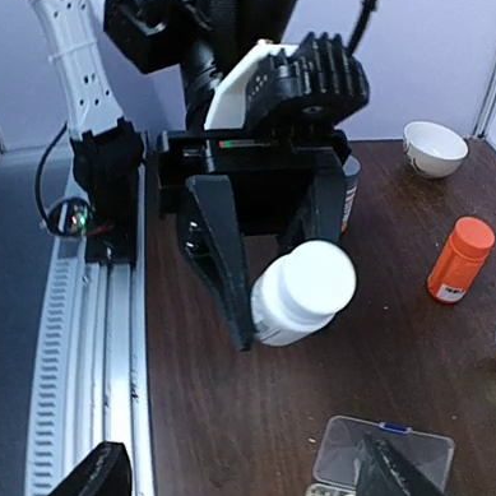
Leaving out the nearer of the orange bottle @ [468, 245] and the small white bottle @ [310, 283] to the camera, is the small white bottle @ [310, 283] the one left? no
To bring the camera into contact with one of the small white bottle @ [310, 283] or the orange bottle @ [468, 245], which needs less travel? the small white bottle
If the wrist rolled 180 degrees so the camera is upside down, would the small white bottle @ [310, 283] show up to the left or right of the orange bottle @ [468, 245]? right
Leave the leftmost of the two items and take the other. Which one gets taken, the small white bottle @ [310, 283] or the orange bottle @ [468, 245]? the orange bottle
